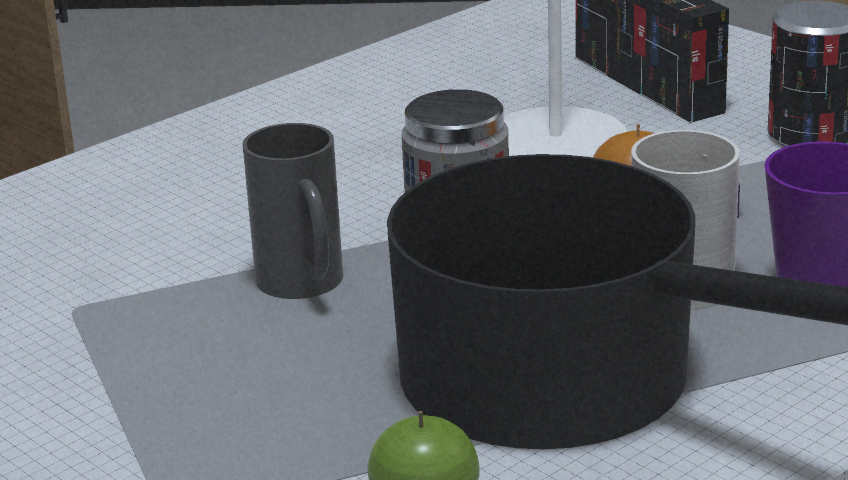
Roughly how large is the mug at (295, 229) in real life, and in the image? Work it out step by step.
Physical size ≈ 13.0 cm
Opposite edges: (286, 123), (301, 298)
Size in the image = √((301 − 286)² + (298 − 123)²) = 176 px
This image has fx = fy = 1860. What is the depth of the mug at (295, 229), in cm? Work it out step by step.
Distance from the camera = focal length × physical size ÷ size in the image = 1860 × 13.0 ÷ 176 = 137.4 cm
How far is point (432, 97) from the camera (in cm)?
143.8
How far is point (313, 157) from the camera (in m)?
1.317
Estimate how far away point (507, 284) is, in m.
1.333
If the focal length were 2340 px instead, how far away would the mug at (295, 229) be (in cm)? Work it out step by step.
Distance from the camera = focal length × physical size ÷ size in the image = 2340 × 13.0 ÷ 176 = 172.8 cm
